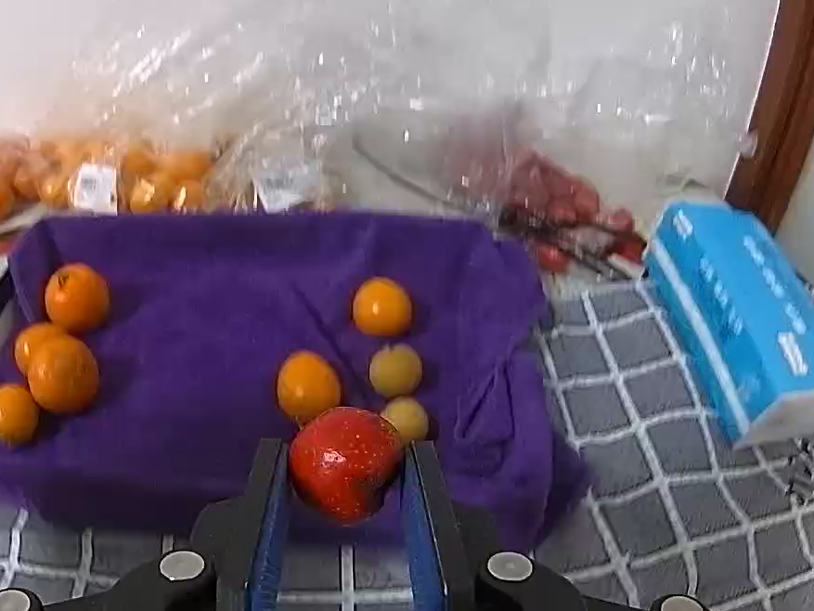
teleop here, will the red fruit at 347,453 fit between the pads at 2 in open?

Yes.

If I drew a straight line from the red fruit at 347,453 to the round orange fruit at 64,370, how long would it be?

Looks like 9.0 in.

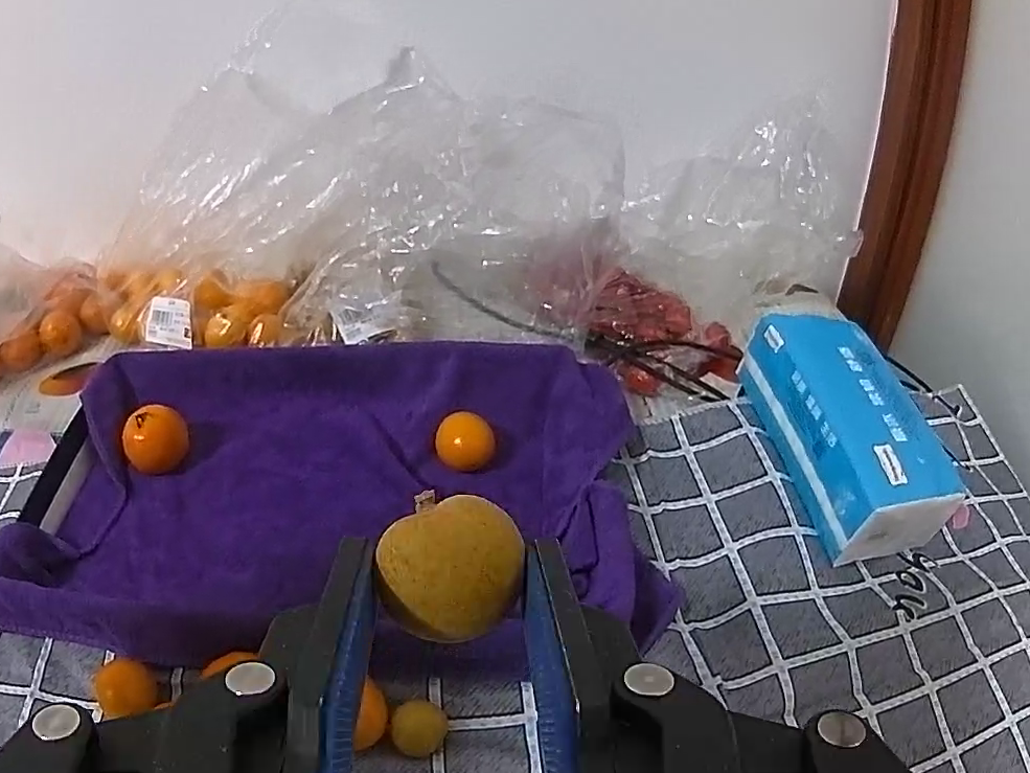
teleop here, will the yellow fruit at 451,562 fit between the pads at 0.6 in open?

No.

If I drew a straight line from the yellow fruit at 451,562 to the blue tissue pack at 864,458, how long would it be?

Looks like 11.1 in.

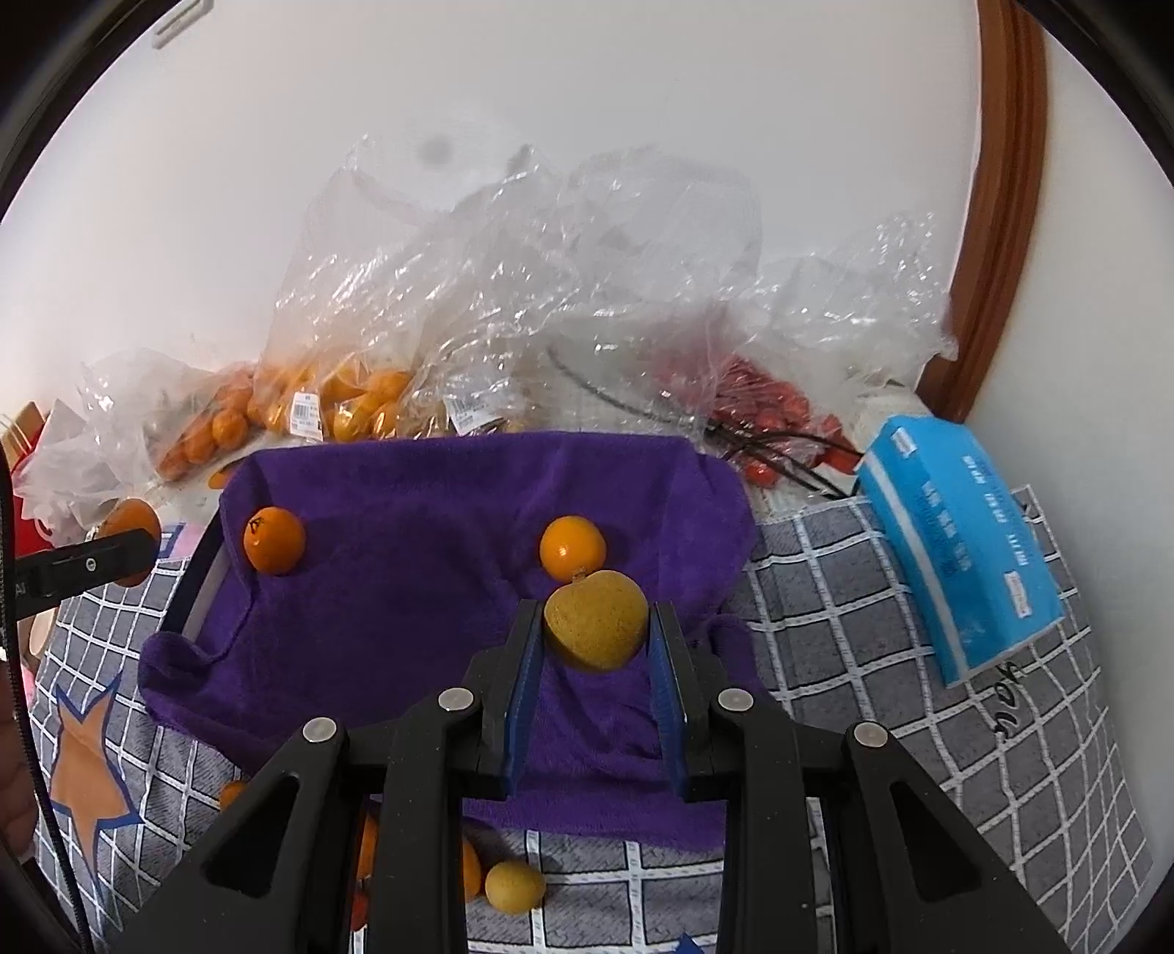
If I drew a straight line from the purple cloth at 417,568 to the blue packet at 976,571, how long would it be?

Looks like 11.9 in.

